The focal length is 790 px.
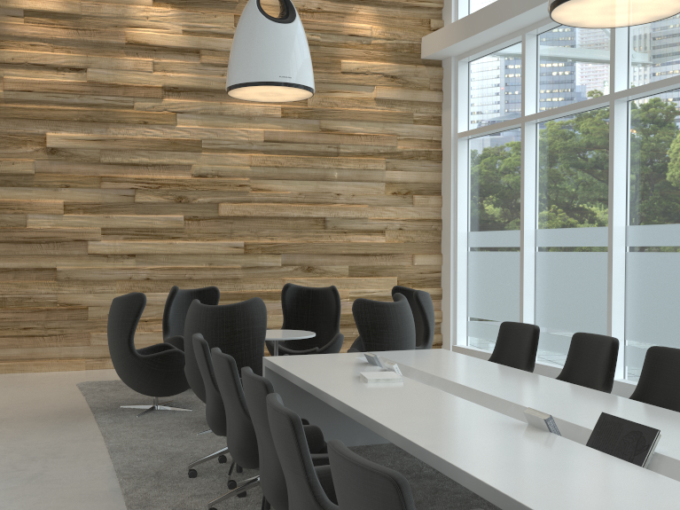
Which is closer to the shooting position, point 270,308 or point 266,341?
point 266,341

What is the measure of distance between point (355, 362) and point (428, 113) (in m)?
6.56

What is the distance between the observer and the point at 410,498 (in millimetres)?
2027

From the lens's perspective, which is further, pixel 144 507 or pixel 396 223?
pixel 396 223

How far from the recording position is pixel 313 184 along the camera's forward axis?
431 inches

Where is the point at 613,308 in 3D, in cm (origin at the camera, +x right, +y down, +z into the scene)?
(291, 57, 836)

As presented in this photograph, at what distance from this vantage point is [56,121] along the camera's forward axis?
9987 mm

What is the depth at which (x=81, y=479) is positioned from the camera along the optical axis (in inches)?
208

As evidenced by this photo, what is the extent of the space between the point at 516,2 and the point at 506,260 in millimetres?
3233

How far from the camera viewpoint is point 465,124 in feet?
37.0

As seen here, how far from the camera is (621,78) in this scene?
837 centimetres

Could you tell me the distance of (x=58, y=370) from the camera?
9971 millimetres

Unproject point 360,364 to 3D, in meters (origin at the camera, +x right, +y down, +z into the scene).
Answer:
(0.14, 0.77, 5.55)

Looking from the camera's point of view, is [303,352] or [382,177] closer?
[303,352]

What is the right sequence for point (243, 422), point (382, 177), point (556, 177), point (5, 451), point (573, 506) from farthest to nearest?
point (382, 177)
point (556, 177)
point (5, 451)
point (243, 422)
point (573, 506)

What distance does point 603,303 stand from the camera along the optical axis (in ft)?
28.6

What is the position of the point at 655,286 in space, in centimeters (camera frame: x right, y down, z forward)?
(321, 32, 799)

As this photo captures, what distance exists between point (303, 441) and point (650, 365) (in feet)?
9.02

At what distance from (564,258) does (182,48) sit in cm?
558

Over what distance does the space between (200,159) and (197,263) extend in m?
1.39

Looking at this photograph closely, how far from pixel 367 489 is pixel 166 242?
862cm

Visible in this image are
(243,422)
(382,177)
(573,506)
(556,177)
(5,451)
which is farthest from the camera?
(382,177)

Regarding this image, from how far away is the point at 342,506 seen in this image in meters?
2.30
